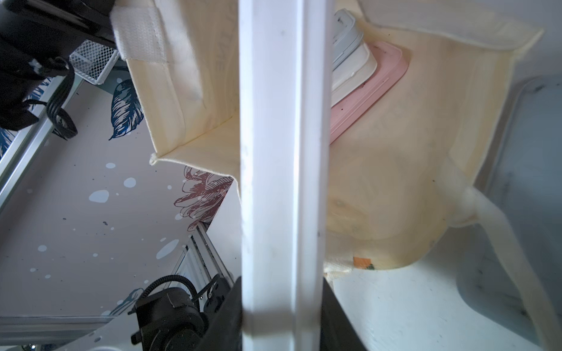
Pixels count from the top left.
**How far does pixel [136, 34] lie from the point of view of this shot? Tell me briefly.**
15.6cm.

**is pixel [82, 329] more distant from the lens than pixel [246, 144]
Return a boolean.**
true

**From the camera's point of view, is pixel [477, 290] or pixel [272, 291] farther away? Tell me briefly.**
Pixel [477, 290] sits farther back.

